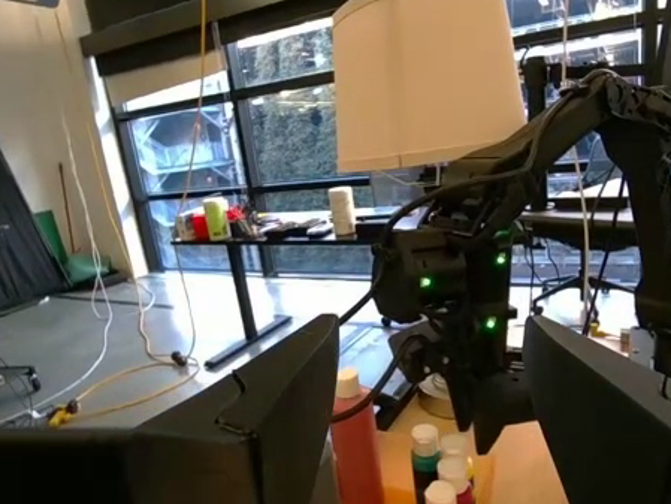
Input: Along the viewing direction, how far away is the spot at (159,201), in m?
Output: Estimated at 5.034 m.
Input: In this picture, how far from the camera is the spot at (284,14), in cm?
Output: 372.6 cm or so.
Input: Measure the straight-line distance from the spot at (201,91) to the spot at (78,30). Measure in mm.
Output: Roughly 1450 mm.
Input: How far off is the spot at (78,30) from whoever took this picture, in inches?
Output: 184.9 in, roughly.
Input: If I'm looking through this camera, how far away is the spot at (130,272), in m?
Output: The depth is 5.143 m.
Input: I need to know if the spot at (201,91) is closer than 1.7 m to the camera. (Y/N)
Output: N.
